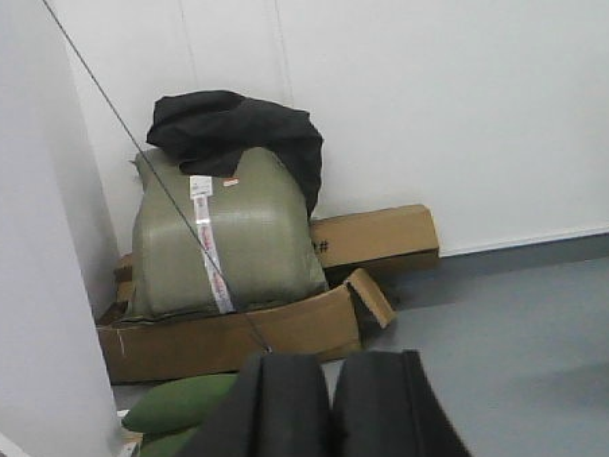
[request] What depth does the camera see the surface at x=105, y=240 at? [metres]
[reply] 2.60 m
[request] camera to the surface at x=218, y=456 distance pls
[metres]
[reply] 0.09 m
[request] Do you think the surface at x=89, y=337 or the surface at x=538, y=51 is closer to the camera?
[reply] the surface at x=89, y=337
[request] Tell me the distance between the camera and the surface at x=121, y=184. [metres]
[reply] 2.66 m
